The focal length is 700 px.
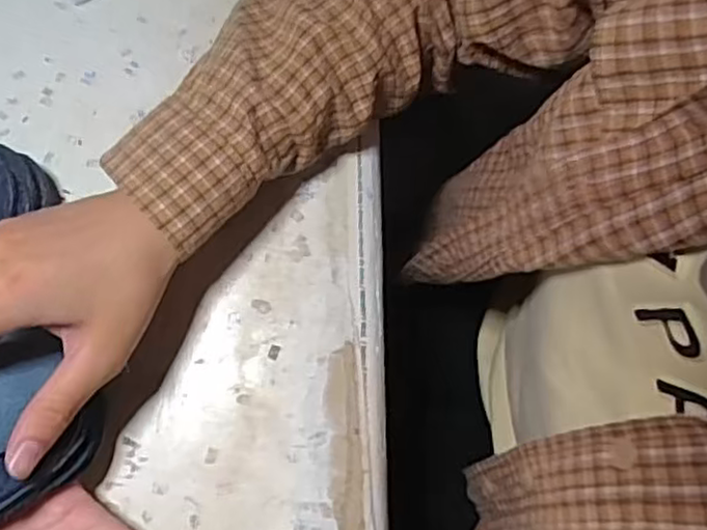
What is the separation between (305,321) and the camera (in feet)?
1.20

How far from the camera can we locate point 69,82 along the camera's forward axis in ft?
1.28

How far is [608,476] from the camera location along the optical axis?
271 mm

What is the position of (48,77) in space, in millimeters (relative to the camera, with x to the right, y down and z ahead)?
(-182, -111, 389)

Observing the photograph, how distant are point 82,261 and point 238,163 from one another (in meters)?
0.08

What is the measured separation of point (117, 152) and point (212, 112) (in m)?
0.05

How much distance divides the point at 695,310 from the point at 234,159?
18.9 cm

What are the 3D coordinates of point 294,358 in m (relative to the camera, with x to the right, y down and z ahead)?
(-0.031, 0.046, 0.362)

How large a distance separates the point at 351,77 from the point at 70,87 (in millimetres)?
171

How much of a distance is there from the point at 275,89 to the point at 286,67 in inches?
0.48

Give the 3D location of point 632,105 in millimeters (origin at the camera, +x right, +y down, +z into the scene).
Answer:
(104, -61, 270)

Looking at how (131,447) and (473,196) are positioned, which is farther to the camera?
(473,196)

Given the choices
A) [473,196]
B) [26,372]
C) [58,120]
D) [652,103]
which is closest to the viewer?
[652,103]

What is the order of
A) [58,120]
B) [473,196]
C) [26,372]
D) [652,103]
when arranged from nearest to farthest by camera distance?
[652,103]
[26,372]
[58,120]
[473,196]

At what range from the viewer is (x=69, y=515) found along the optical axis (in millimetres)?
310

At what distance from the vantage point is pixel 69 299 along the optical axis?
0.28m

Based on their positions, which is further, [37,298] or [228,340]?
[228,340]

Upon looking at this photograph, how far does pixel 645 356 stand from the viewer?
276mm

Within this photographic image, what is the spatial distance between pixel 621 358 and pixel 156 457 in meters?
0.22

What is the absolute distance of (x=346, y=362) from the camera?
1.193 ft

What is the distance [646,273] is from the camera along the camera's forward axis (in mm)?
261

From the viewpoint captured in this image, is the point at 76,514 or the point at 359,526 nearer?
the point at 76,514

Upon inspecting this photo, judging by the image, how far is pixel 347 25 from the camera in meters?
0.34
